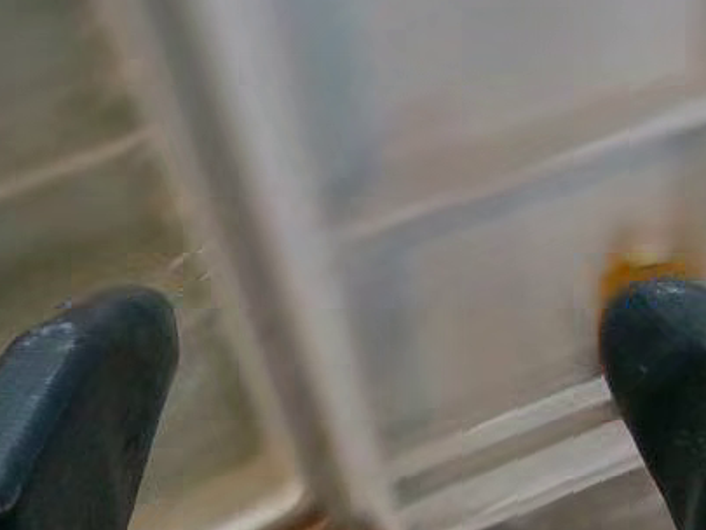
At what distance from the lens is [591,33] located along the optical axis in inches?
19.52

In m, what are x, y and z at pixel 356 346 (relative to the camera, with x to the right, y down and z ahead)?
(0.002, 0.062, 0.543)

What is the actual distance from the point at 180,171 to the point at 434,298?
0.214 metres

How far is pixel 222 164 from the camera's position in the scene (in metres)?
0.503

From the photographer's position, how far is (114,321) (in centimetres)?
8.4

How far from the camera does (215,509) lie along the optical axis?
2.594 feet

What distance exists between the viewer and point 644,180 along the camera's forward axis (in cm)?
57.5

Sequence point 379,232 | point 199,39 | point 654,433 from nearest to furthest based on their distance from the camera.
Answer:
point 654,433
point 199,39
point 379,232

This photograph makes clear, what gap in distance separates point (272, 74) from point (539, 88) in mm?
197

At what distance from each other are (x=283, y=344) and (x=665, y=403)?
51.9 centimetres

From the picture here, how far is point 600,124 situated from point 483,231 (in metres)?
0.112

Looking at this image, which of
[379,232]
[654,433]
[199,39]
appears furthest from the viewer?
[379,232]

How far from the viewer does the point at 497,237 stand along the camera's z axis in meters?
0.549

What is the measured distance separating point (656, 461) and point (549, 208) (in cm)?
48.3

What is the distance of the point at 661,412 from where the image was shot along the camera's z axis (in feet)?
0.285

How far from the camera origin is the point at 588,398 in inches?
24.48

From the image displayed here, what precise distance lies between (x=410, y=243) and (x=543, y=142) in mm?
117

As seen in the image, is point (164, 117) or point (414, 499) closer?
point (164, 117)

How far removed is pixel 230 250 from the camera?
1.761 feet

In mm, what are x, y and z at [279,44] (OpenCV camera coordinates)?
(-43, -128, 418)

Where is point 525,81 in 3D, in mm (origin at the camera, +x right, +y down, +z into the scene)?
(119, -127, 497)

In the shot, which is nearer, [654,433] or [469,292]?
[654,433]

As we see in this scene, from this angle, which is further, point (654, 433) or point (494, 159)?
point (494, 159)
